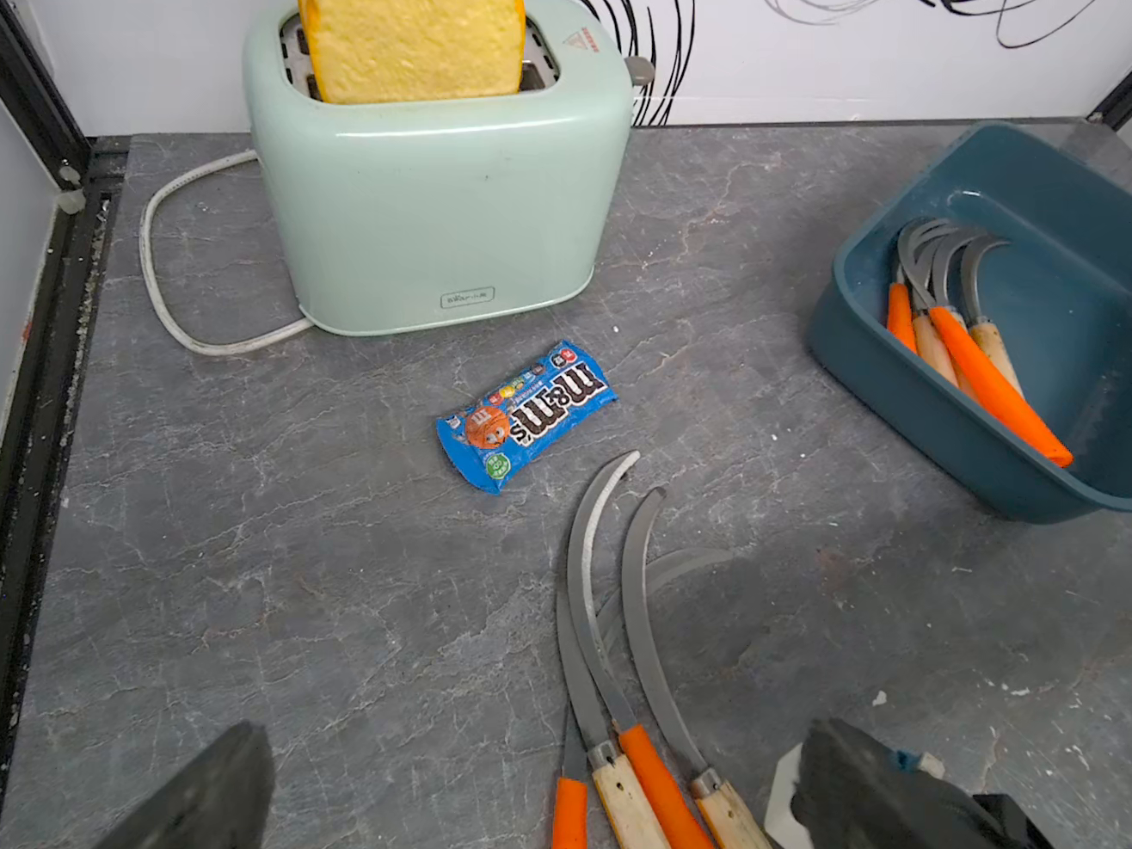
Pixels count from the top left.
If the orange-handled sickle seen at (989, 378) and the candy pack traded places, would the orange-handled sickle end up to the right or left of the candy pack?
=> left
If this photo were mirrored top-to-bottom, would the candy pack appear on the right or left of the orange-handled sickle?
=> left
